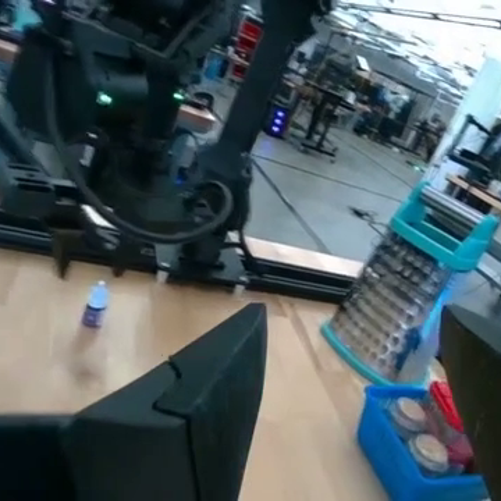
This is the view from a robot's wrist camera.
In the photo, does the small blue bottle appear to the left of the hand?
yes

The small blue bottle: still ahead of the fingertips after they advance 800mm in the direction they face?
no

